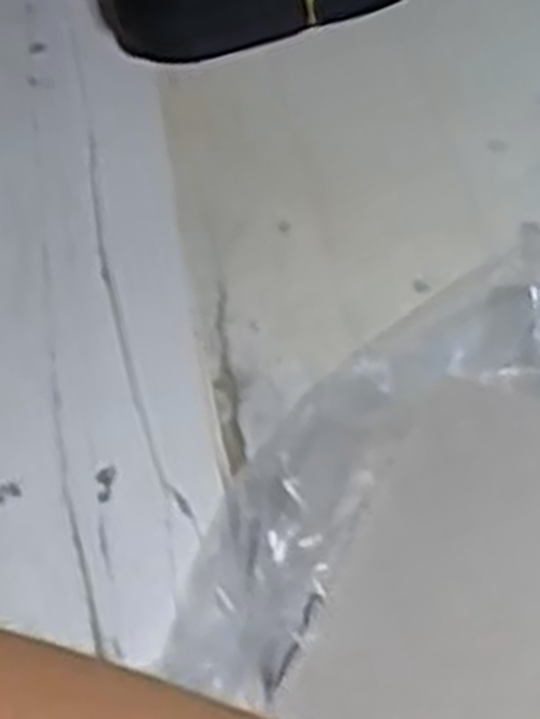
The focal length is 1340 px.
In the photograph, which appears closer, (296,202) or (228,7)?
(296,202)

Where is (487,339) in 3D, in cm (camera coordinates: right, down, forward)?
(5.7, -0.5, 35.2)

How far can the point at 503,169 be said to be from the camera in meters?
0.423

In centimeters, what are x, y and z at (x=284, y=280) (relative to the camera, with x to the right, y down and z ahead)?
(0.4, -2.3, 40.1)

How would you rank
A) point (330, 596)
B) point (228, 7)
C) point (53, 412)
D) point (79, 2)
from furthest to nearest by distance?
point (79, 2) > point (228, 7) > point (53, 412) > point (330, 596)

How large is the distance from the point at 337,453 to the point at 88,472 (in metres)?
0.075

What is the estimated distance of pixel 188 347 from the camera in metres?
0.385

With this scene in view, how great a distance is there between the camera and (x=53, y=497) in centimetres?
36.6

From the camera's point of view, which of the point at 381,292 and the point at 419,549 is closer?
the point at 419,549

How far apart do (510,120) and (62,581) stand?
20.3 centimetres

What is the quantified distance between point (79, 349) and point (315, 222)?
83 millimetres

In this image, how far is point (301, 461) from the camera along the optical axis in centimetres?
32.7

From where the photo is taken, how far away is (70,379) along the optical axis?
38.6 cm

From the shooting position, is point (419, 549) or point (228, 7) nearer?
point (419, 549)

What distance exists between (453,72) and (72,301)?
150mm

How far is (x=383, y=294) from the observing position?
0.395 meters

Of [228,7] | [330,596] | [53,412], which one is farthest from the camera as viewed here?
[228,7]

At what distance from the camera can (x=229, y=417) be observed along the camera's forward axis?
0.370 meters

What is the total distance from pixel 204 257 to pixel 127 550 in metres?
0.099

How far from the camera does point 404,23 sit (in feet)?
1.581

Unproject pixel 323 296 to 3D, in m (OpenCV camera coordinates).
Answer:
(0.016, -0.019, 0.395)

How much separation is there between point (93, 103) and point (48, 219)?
6.0 centimetres

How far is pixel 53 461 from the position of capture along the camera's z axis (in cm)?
37.1
